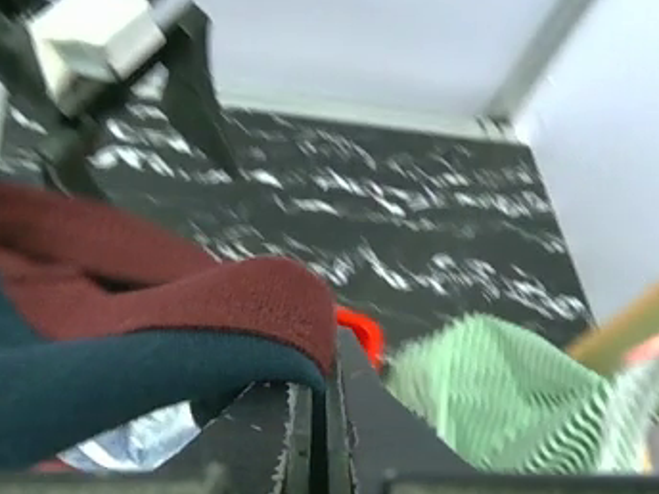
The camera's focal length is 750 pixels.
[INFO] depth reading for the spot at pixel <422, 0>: 37.4 inches
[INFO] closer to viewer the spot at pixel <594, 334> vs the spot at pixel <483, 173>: the spot at pixel <594, 334>
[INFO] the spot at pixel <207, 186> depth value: 33.8 inches
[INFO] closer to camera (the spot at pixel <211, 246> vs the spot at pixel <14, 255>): the spot at pixel <14, 255>
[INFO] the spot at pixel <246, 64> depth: 39.4 inches
